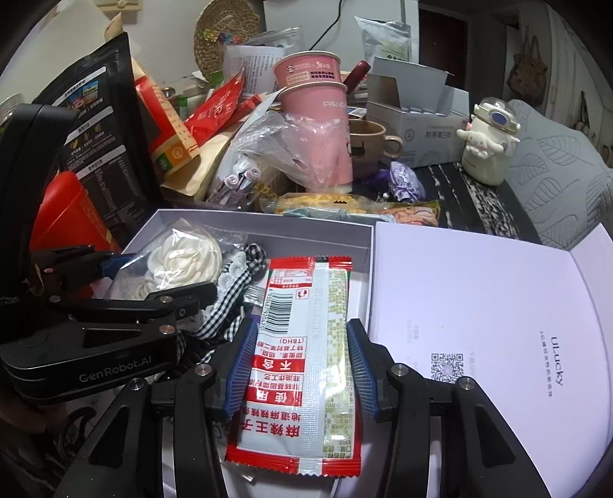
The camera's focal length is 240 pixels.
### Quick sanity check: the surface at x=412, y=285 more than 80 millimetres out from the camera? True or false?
true

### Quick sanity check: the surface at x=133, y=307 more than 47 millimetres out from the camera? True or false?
true

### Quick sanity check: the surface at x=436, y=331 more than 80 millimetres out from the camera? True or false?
true

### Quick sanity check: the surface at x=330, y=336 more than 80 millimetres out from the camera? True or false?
true

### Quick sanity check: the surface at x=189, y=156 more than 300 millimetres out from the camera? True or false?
false

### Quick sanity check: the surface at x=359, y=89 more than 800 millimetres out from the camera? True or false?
false

